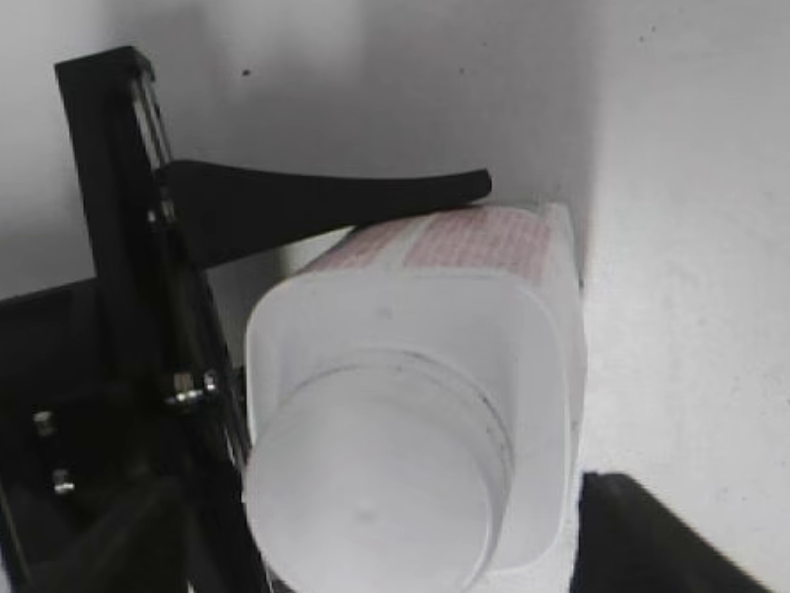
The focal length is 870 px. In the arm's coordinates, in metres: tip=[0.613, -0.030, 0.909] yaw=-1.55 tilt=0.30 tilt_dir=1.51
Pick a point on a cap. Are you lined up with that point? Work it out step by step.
Cap: at (375, 485)
Going straight down, the gripper lands at: (393, 519)
Gap right in the picture ≈ -0.003 m
Gap up in the picture ≈ 0.005 m
Picture right, in the arm's axes = (cos(yaw), sin(yaw)) = (cos(-1.55), sin(-1.55)) = (0.021, -1.000)
Picture up, in the arm's axes = (-sin(yaw), cos(yaw)) = (1.000, 0.021)
Move = gap right × picture right + gap up × picture up = -0.003 × (0.021, -1.000) + 0.005 × (1.000, 0.021) = (0.005, 0.003) m
Target = tip + move = (0.613, -0.030) + (0.005, 0.003) = (0.618, -0.027) m
Distance to move = √(0.005² + 0.003²) = 0.006 m
Lined up (within 0.02 m)? 0.006 < 0.02, so yes
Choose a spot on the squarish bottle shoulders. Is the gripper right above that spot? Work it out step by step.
Squarish bottle shoulders: at (537, 347)
Going straight down, the gripper lands at: (393, 519)
Gap right in the picture ≈ 0.016 m
Gap up in the picture ≈ 0.017 m
Picture right, in the arm's axes = (cos(yaw), sin(yaw)) = (cos(-1.55), sin(-1.55)) = (0.021, -1.000)
Picture up, in the arm's axes = (-sin(yaw), cos(yaw)) = (1.000, 0.021)
Move = gap right × picture right + gap up × picture up = 0.016 × (0.021, -1.000) + 0.017 × (1.000, 0.021) = (0.017, -0.016) m
Target = tip + move = (0.613, -0.030) + (0.017, -0.016) = (0.630, -0.046) m
Distance to move = √(0.017² + (-0.016)²) = 0.023 m
Lined up (within 0.02 m)? 0.023 ≥ 0.02, so no
